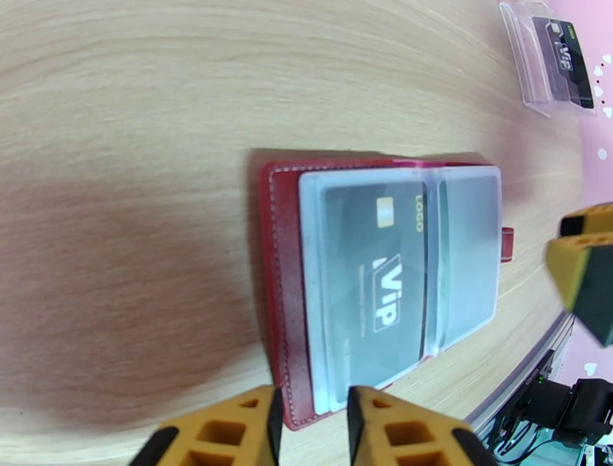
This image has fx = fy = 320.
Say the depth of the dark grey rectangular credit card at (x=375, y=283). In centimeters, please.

~11.7 centimeters

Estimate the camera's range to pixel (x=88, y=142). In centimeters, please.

~7.2 centimeters

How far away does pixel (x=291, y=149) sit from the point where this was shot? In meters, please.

~0.107 meters

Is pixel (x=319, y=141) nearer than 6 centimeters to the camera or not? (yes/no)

no

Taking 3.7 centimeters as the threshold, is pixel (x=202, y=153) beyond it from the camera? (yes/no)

yes

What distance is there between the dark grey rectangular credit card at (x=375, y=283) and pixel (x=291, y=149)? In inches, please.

~2.2 inches

